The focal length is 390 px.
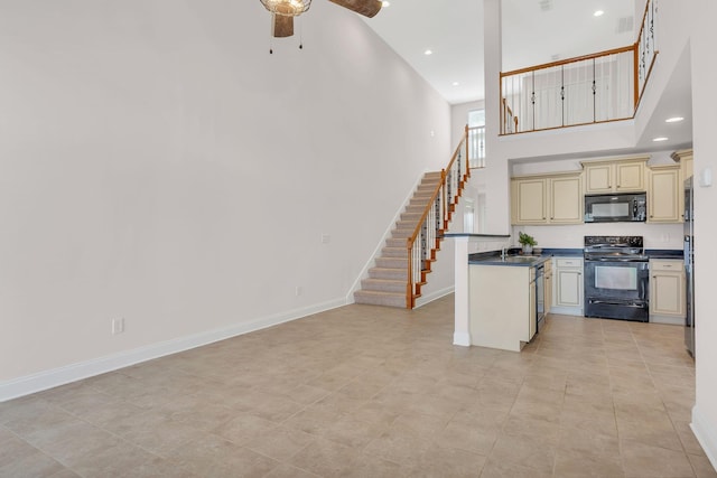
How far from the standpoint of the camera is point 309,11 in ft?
19.0

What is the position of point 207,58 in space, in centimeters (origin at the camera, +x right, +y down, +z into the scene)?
(-165, -198, 424)

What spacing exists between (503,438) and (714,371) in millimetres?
1121

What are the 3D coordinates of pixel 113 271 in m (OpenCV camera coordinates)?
(-2.17, 0.29, 3.43)

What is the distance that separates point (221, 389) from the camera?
2.95 m

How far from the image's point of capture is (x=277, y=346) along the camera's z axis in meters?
4.07

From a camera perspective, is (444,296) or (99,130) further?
(444,296)

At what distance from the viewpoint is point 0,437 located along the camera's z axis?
2283 mm

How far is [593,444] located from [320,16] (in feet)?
21.0

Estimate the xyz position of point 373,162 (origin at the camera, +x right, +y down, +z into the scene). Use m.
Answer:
(0.30, -1.50, 7.62)

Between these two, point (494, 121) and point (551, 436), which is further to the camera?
point (494, 121)

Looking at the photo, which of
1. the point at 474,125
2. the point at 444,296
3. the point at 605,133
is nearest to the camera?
the point at 605,133

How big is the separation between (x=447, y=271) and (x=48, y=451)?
646 centimetres

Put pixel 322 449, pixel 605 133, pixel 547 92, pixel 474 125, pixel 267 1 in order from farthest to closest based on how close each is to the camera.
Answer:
pixel 474 125
pixel 547 92
pixel 605 133
pixel 267 1
pixel 322 449

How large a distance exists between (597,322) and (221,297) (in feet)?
15.7

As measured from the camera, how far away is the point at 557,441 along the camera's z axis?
2.17 m

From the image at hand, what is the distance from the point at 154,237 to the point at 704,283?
421 cm

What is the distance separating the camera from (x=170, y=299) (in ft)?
12.7

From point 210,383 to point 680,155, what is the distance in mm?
5869

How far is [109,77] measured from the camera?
3396 millimetres

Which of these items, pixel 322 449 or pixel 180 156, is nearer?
pixel 322 449

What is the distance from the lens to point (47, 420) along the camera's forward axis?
8.14 ft

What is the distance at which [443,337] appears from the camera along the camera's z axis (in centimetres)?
436
